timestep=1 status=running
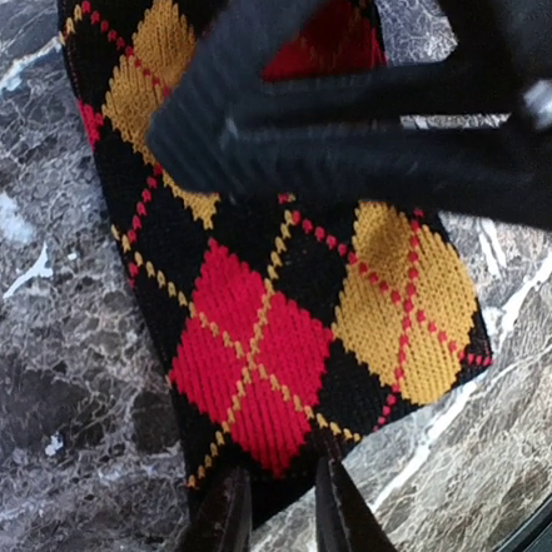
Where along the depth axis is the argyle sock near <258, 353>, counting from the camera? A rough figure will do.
Maybe 101 mm.
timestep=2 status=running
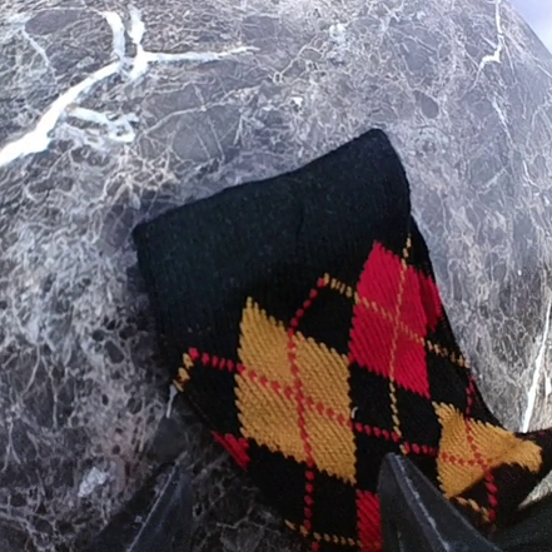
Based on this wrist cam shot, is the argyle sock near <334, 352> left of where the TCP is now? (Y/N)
N.
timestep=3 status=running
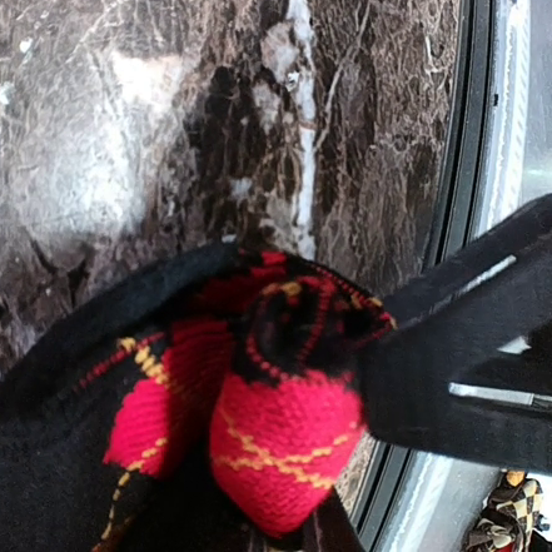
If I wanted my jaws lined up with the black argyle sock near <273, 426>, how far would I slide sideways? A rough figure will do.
Something like 2 mm left.
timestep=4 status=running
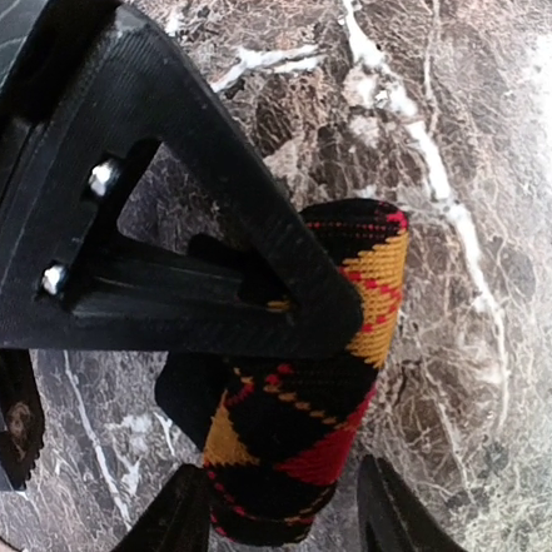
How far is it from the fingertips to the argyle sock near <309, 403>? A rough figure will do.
Estimated at 21 mm.
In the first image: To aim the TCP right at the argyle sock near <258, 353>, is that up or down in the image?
Up, in its own frame.
